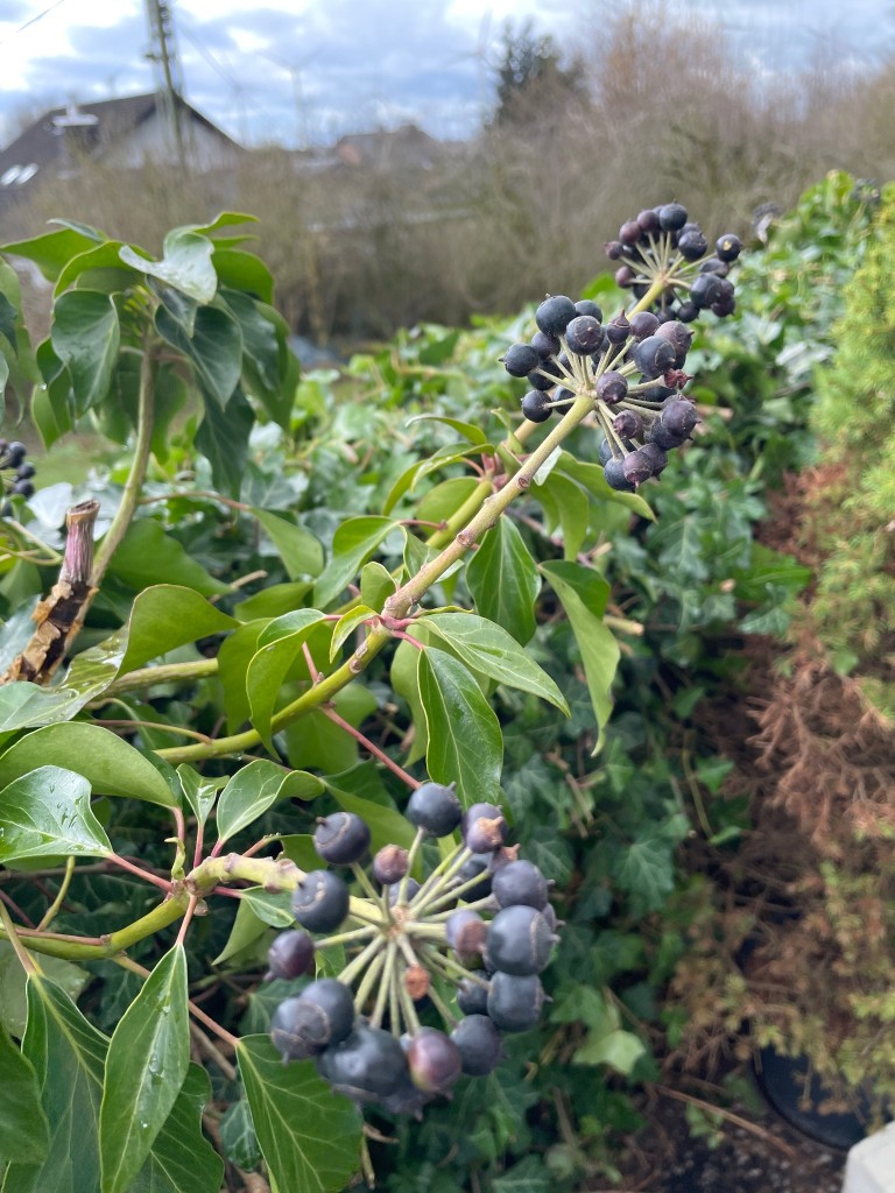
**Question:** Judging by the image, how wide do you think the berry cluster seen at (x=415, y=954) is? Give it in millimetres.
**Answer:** Around 42 mm, I'd say.

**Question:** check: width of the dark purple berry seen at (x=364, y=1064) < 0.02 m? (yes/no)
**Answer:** Yes

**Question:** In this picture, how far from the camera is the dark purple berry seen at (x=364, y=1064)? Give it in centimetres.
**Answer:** 14.3 cm or so.

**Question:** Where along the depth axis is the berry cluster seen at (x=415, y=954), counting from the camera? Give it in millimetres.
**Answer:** That's 151 mm.

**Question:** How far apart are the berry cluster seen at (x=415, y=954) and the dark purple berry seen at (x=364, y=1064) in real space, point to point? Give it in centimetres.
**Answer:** That's roughly 1.5 cm.

